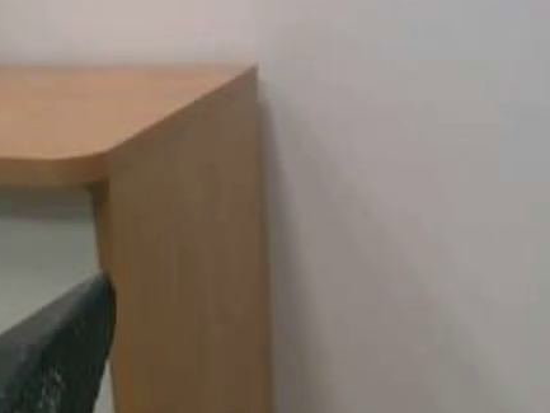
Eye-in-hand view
The distance from the camera to the spot at (497, 144) is 25.2 in.
The estimated depth of the spot at (266, 174) from the camera is 27.6 in.
The z-distance from the camera to the spot at (535, 379) is 26.8 in.
The range from the camera to the spot at (479, 8) is 24.2 in.
Along the camera's viewing axis, the spot at (526, 116) is 24.6 in out.
